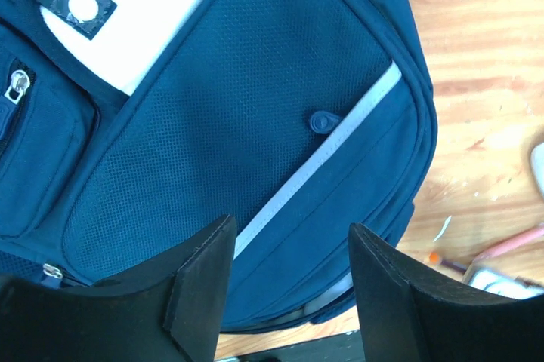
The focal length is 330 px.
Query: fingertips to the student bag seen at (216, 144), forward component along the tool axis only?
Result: 5.9 cm
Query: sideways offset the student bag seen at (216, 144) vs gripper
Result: left: 4.5 cm
